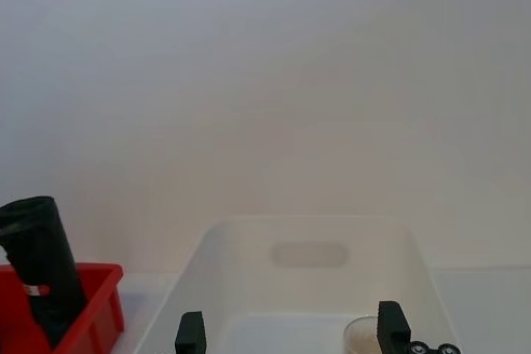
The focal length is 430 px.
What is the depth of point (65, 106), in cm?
48.0
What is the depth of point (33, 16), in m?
0.443
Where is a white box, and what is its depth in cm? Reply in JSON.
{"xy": [278, 283], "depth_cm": 44.9}
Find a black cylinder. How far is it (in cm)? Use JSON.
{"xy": [31, 237], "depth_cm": 35.0}
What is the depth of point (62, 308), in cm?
38.1
